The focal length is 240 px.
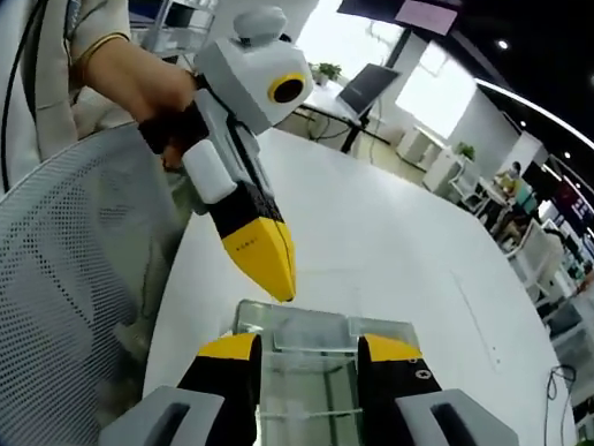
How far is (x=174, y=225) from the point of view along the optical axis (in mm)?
300

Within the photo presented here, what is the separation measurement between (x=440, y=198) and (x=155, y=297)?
3.423ft

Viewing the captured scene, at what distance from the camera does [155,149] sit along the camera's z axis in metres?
0.160

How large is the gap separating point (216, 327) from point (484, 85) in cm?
596.4

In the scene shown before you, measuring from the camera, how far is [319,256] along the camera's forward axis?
0.376 metres

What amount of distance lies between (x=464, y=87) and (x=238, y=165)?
5.689m

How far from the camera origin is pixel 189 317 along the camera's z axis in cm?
22.9

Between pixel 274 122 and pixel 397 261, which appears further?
pixel 397 261

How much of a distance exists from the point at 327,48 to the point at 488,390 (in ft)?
15.546

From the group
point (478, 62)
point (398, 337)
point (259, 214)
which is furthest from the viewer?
point (478, 62)

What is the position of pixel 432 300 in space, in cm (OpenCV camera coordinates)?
(25.4, 14.6, 39.3)

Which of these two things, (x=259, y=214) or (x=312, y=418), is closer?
(x=259, y=214)

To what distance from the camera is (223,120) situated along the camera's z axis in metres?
0.137

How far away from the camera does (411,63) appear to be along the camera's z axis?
141.67 inches

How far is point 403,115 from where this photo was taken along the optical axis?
13.777 ft

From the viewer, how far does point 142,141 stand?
0.706 ft

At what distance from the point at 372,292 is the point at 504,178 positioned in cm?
418.8

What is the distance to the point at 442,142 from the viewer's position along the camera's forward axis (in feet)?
14.238

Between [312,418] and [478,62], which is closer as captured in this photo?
[312,418]

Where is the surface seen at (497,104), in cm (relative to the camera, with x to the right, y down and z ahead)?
(439.4, -269.2, 353.6)

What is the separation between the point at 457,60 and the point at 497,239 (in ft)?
11.876

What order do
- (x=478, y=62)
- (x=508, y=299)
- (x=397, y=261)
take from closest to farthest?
(x=397, y=261) → (x=508, y=299) → (x=478, y=62)

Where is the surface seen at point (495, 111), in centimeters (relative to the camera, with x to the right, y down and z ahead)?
(439.7, -256.3, 367.3)
